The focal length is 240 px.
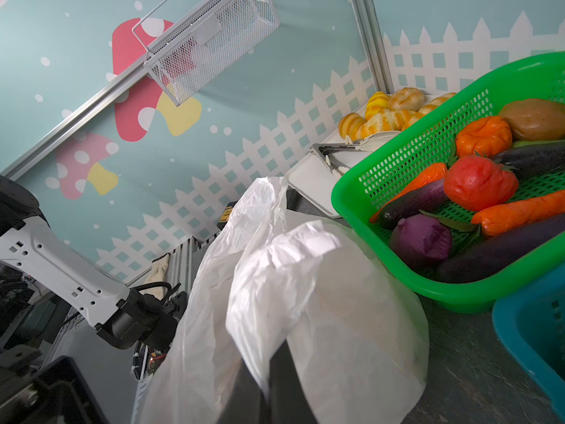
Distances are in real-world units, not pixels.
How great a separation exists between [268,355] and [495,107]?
53.4cm

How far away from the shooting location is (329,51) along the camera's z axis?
627 mm

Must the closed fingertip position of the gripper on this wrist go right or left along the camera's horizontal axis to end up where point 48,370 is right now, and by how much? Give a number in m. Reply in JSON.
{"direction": "left", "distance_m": 0.128}

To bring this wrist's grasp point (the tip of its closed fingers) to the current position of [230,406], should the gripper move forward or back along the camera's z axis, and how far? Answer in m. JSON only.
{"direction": "back", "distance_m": 0.037}

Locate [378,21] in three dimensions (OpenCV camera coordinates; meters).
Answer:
(0.241, -0.454, 0.600)

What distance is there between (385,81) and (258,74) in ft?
1.210

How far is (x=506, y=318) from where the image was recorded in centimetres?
19.8

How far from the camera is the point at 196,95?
0.579 metres

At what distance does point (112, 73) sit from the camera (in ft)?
1.654

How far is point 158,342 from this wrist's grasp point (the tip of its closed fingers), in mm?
462

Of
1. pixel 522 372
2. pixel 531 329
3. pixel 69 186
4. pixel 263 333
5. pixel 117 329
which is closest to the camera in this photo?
pixel 263 333

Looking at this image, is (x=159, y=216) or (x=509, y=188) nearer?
(x=509, y=188)

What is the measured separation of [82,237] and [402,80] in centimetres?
99.1

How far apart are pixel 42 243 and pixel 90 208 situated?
0.337 metres

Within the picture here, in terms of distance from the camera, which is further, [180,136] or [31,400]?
[180,136]

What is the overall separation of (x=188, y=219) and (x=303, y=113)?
463 millimetres

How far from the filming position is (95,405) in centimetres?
13.1

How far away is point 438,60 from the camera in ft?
1.717

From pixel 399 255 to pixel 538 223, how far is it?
0.459 feet

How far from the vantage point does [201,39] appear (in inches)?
16.12

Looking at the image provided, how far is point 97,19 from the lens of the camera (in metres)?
0.457

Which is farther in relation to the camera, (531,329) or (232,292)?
(531,329)

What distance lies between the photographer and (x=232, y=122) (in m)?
0.635

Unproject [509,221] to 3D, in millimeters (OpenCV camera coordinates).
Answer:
(263, 9, 294)

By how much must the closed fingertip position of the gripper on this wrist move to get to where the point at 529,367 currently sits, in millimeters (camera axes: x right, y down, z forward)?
(175, 52, 81)

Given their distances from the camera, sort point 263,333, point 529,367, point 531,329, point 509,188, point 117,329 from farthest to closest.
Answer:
1. point 117,329
2. point 509,188
3. point 531,329
4. point 529,367
5. point 263,333

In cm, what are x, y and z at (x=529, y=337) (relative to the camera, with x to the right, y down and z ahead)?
(19.3, 9.2, 20.2)
